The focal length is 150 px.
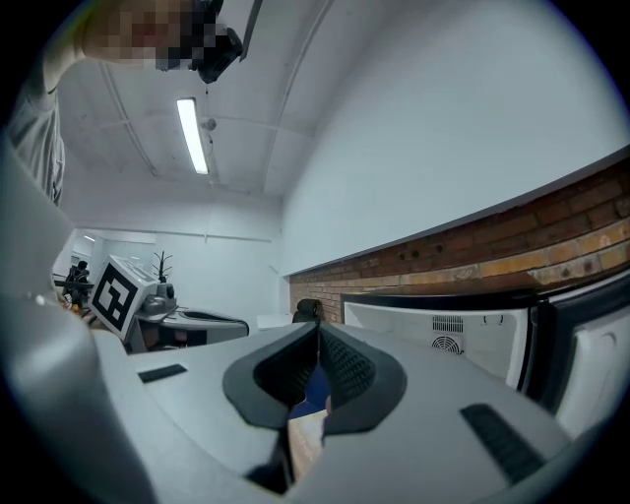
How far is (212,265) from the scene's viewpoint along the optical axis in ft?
7.495

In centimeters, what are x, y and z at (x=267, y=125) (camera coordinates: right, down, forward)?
(-58.8, -146.4, 138.0)

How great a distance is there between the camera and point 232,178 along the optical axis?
247.1 centimetres

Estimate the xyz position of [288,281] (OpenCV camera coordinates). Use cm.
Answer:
(-53.0, 55.3, 267.1)

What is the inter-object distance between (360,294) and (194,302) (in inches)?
113.25

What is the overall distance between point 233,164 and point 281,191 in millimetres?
1014

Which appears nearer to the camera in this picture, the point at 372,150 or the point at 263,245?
the point at 372,150

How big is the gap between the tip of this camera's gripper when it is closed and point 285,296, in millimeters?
2668

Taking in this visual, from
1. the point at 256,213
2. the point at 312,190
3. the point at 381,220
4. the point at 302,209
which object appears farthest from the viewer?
the point at 256,213

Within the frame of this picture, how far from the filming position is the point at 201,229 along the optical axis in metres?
2.309

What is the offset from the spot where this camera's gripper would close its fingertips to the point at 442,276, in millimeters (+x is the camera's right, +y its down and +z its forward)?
(498, 46, 375)

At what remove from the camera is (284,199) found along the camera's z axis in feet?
9.034

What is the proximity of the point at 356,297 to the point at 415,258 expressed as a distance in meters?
0.439

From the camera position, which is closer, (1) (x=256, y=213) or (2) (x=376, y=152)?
(2) (x=376, y=152)

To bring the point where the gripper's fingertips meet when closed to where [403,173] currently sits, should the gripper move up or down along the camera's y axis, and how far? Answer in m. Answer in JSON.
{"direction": "up", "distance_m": 0.371}

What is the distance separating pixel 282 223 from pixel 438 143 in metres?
2.708

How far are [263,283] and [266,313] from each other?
0.556 m

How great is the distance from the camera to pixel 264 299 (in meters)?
2.522

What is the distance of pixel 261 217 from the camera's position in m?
2.807

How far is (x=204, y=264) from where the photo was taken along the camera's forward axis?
222.9 centimetres

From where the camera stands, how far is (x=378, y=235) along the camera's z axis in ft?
2.134

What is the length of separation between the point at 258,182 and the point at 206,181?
1.131 meters

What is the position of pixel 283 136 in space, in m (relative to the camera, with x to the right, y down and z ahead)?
(-0.446, -1.475, 1.608)

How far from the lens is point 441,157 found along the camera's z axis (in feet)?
1.203

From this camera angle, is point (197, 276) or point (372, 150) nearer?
point (372, 150)

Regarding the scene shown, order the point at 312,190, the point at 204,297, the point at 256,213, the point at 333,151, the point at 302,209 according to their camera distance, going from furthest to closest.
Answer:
the point at 256,213, the point at 204,297, the point at 302,209, the point at 312,190, the point at 333,151

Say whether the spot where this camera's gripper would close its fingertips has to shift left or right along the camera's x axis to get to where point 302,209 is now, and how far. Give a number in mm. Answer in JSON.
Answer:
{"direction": "left", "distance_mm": 170}
